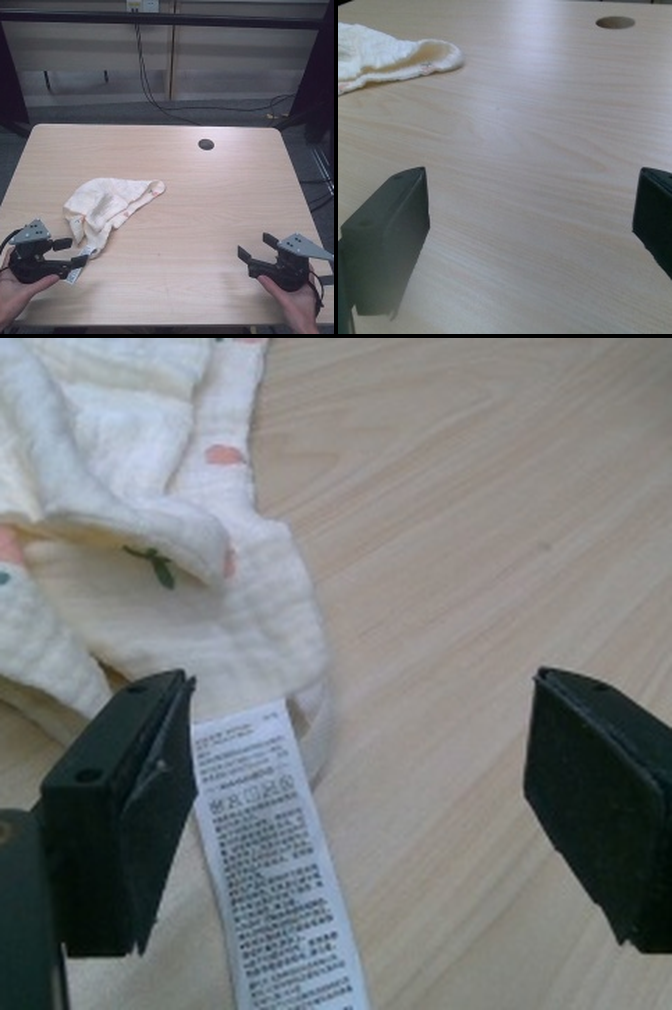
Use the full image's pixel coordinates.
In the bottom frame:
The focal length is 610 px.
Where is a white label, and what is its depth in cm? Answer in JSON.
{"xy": [275, 849], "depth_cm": 15.5}
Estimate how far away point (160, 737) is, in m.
0.08
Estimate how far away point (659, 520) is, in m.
0.28
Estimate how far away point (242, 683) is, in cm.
17.8
